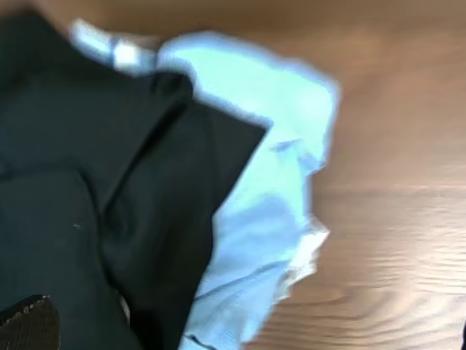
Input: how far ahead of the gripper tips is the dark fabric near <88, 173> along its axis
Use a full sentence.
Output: Counting only the direction the gripper points, the dark fabric near <88, 173> is ahead of the jaw tips by 11.5cm.
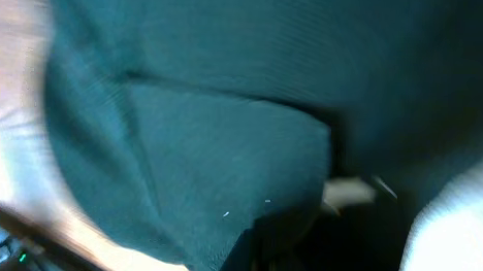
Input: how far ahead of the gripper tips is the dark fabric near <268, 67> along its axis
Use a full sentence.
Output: Counting only the direction the gripper points, the dark fabric near <268, 67> is ahead of the jaw tips by 9.7cm.
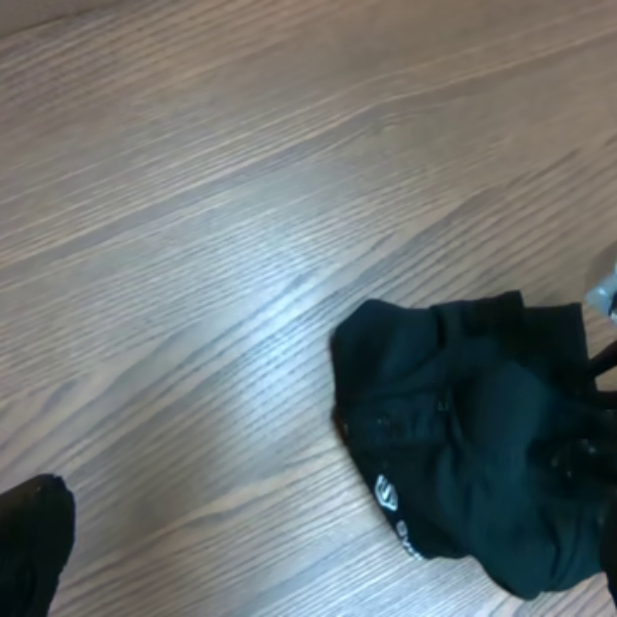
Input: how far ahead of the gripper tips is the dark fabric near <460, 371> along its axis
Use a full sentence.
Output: Counting only the direction the gripper points, the dark fabric near <460, 371> is ahead of the jaw tips by 24.4cm.
